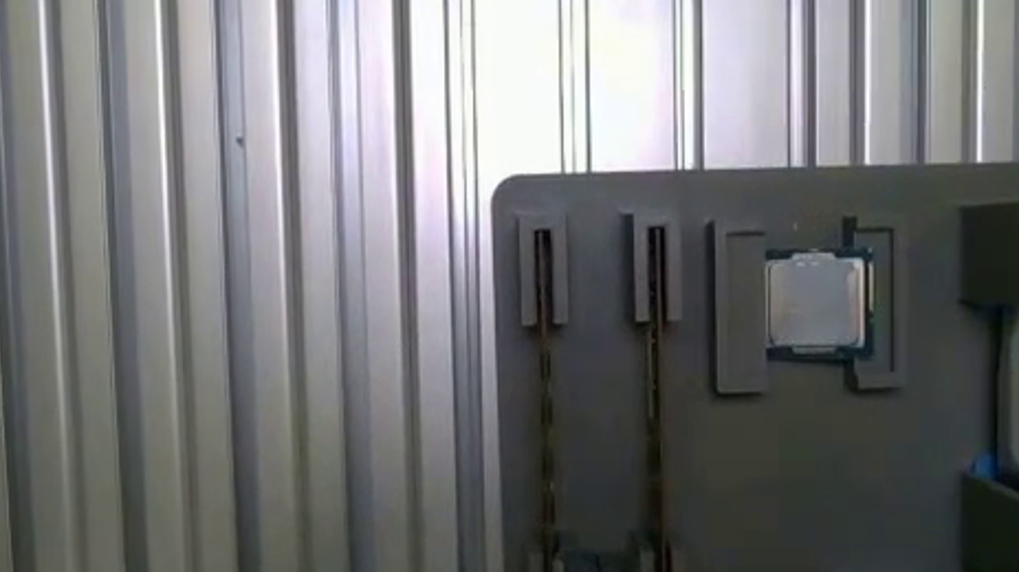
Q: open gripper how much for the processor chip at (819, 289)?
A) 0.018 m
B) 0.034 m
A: B)
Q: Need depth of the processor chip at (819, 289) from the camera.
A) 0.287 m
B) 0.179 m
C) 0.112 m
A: A)
